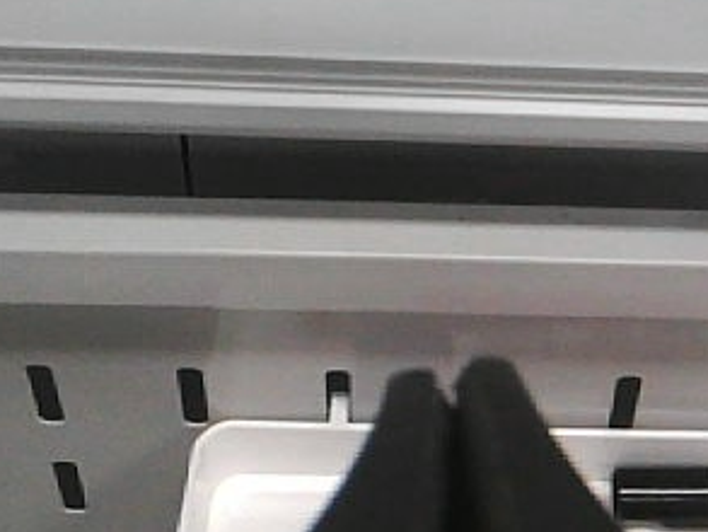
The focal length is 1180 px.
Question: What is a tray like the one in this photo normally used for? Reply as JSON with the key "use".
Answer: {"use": "holding or storing small items"}

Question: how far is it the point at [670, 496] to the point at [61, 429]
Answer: Roughly 16.8 cm in a straight line.

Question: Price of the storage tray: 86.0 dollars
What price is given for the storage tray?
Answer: The storage tray is priced at 86.0 dollars.

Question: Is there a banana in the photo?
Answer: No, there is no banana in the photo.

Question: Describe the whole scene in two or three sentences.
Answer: A grey panel with rows of dark slots sits below some long horizontal ledges. A white tray with rounded corners is in front of the panel, with a shiny black object at its right. Two dark gripper fingers reach up from the bottom of the view.

